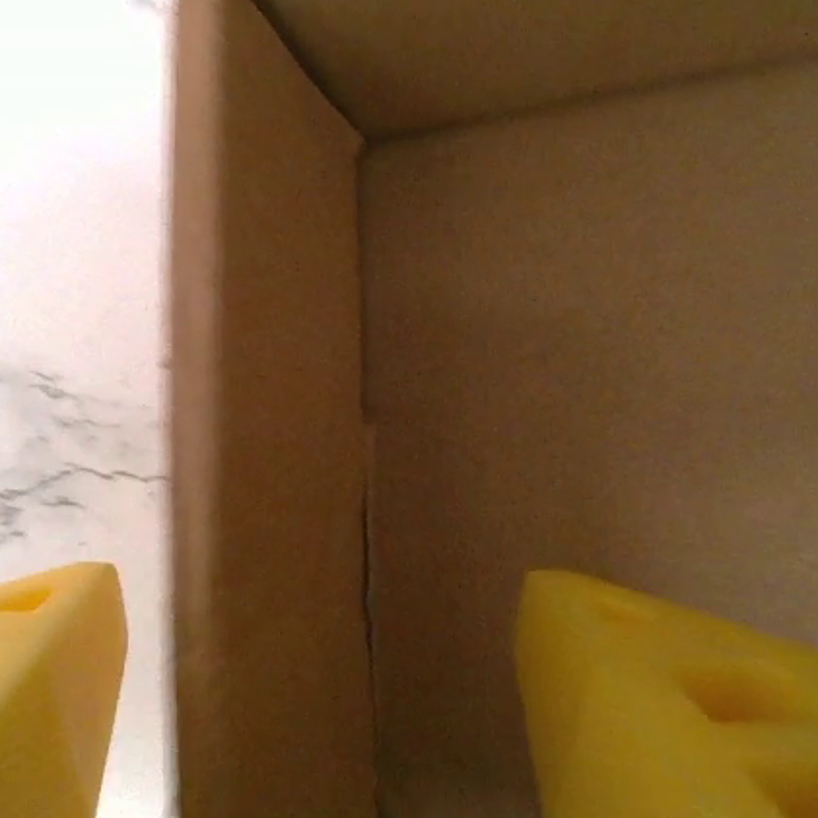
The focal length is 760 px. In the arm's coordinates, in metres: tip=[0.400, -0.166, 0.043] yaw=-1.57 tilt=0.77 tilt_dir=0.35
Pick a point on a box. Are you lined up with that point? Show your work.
Box: at (558, 203)
Where the gripper would land if it went straight down: (323, 606)
Gap right in the picture ~ 0.030 m
Gap up in the picture ~ 0.061 m
Picture right, in the arm's axes = (cos(yaw), sin(yaw)) = (cos(-1.57), sin(-1.57)) = (0.001, -1.000)
Picture up, in the arm's axes = (-sin(yaw), cos(yaw)) = (1.000, 0.001)
Move = gap right * picture right + gap up * picture up = 0.030 * (0.001, -1.000) + 0.061 * (1.000, 0.001) = (0.061, -0.030) m
Goal = tip + move = (0.400, -0.166) + (0.061, -0.030) = (0.461, -0.196) m
Length of the move = sqrt(0.061**2 + (-0.030)**2) = 0.068 m
Lined up (within 0.02 m)? 0.068 >= 0.02, so no
